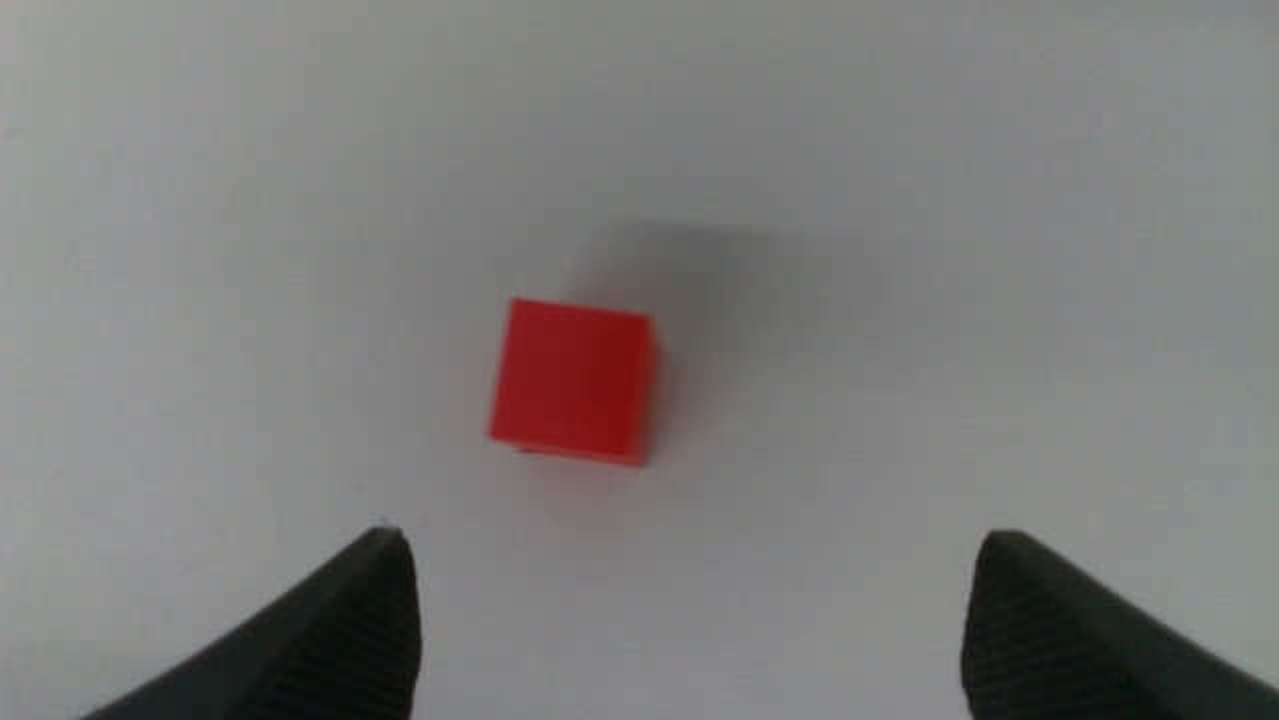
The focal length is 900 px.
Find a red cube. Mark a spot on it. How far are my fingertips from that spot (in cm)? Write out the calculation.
Where the fingertips would meet: at (690, 599), depth ≈ 11.9 cm
Red cube: at (574, 381), depth ≈ 28.4 cm
Forward = object depth − fingertip depth = 28.4 − 11.9 = 16.5 cm
Right of the fingertips ≈ -2.7 cm
Down from the fingertips ≈ -2.4 cm
Distance = √(forward² + right² + down²) = √(16.5² + (-2.7)² + (-2.4)²) = 16.9 cm
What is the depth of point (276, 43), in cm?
38.5
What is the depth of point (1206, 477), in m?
0.330
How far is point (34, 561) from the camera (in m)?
0.360
